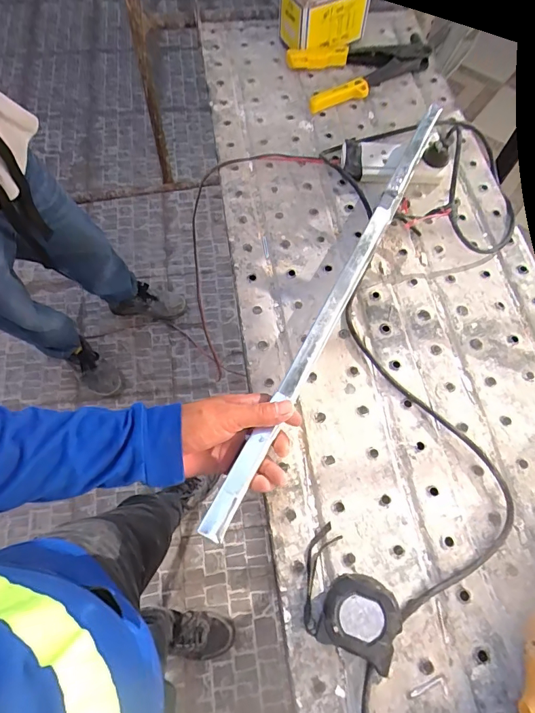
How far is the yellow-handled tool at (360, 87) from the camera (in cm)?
73.3
